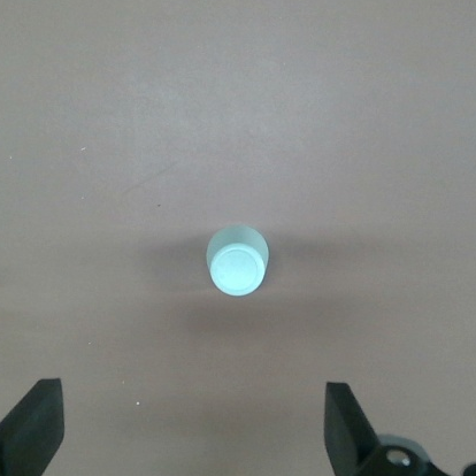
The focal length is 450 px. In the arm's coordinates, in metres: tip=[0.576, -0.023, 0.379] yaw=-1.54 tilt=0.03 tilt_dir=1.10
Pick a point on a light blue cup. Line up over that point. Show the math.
Light blue cup: pixel (237, 248)
Going straight down, the gripper lands at: (222, 259)
Offset right in the picture ≈ 0.015 m
Offset up in the picture ≈ 0.011 m
Picture right, in the arm's axes = (cos(yaw), sin(yaw)) = (cos(-1.54), sin(-1.54)) = (0.031, -1.000)
Picture up, in the arm's axes = (-sin(yaw), cos(yaw)) = (1.000, 0.031)
Move = offset right * picture right + offset up * picture up = 0.015 * (0.031, -1.000) + 0.011 * (1.000, 0.031) = (0.011, -0.015) m
Goal = tip + move = (0.576, -0.023) + (0.011, -0.015) = (0.587, -0.038) m
Distance to move = sqrt(0.011^2 + (-0.015)^2) = 0.019 m
Lined up before moving (within 0.02 m)? 0.019 < 0.02, so yes
